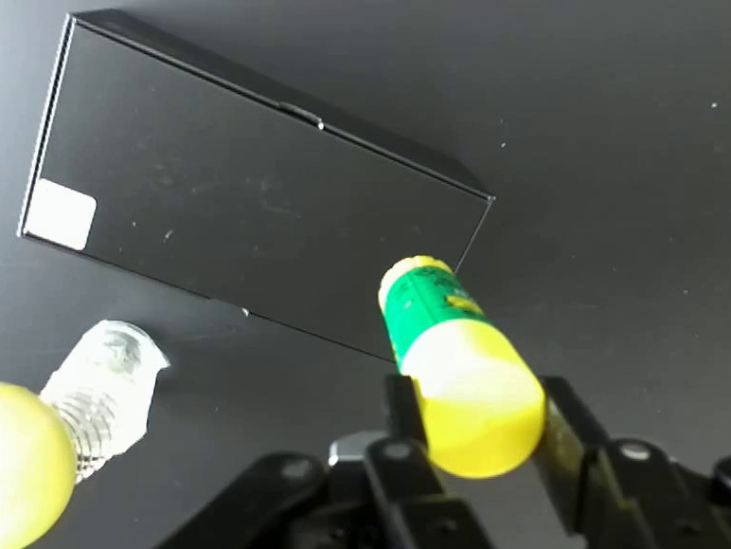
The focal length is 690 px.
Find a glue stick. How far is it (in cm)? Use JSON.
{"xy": [466, 368], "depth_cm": 15.9}
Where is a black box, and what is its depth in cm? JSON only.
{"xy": [222, 186], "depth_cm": 31.7}
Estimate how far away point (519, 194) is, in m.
0.409
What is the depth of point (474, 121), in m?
0.388
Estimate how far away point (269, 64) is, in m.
0.366
